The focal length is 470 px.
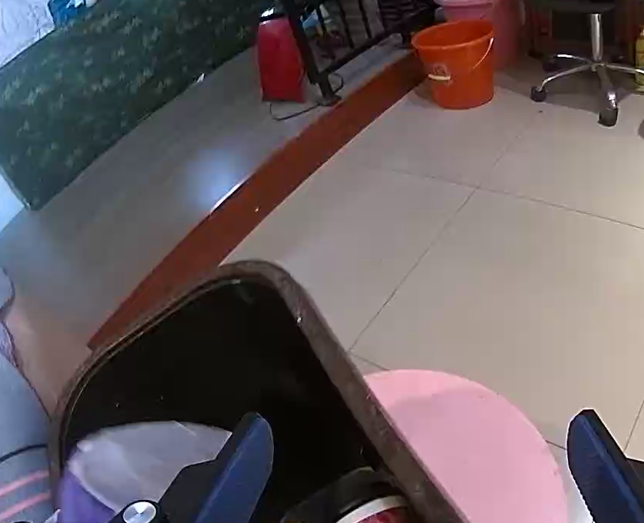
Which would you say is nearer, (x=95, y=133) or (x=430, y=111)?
(x=430, y=111)

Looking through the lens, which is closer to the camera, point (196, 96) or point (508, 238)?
point (508, 238)

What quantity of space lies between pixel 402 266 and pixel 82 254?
1116mm

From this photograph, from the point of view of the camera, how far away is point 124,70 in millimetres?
2186

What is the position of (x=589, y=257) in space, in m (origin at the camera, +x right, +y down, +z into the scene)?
(0.572, -0.017, 0.906)

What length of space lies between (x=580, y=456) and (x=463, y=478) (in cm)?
38.2

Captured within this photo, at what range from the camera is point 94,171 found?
2093 mm

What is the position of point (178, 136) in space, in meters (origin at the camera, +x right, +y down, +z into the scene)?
(-0.631, -0.535, 1.924)

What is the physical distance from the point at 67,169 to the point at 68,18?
0.835 m

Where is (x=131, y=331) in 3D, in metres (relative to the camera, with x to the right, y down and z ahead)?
(-0.137, 0.046, 0.315)

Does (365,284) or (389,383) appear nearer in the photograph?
(389,383)

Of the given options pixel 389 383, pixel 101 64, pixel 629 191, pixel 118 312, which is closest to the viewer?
pixel 389 383

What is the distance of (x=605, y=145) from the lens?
1.148m

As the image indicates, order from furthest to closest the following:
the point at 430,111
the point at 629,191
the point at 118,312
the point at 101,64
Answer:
the point at 101,64, the point at 430,111, the point at 118,312, the point at 629,191

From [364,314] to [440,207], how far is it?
371mm

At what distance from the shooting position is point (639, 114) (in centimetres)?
120.7

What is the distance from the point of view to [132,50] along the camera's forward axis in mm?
2177

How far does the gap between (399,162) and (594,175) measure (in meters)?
0.581

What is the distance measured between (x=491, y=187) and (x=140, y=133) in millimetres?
1749

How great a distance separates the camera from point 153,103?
2.353 meters

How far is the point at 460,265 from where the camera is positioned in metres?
1.026

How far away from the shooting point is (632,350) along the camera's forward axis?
0.720 metres

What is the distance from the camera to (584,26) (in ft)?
4.671
